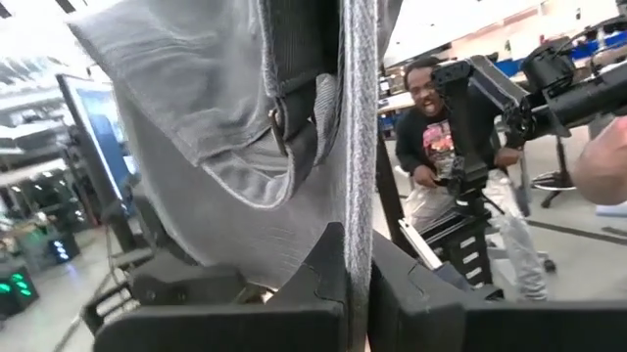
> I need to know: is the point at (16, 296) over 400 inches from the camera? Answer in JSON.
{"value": false}
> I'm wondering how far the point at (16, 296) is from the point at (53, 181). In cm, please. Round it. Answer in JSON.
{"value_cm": 167}
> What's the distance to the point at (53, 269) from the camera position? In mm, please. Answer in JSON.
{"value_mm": 4924}
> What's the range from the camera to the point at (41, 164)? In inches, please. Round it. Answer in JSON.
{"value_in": 183}
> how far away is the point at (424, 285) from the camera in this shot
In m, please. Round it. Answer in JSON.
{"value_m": 0.06}
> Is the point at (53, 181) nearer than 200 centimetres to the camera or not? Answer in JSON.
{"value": false}
